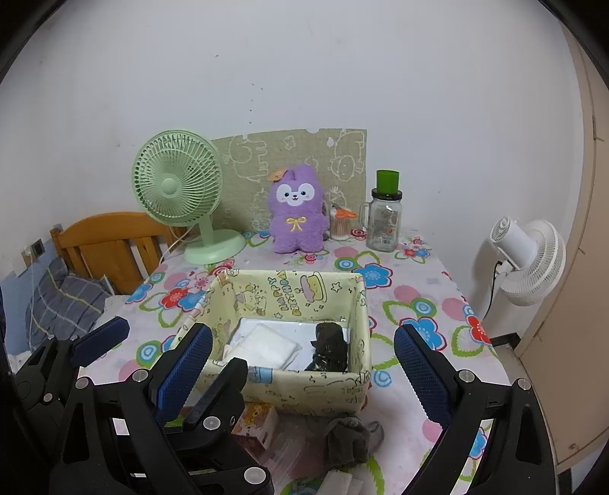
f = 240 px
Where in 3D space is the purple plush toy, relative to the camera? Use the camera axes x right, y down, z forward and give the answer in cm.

(-0.8, -8.2, 52.8)

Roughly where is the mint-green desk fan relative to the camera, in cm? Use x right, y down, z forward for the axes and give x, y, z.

(-24.5, -17.1, 38.5)

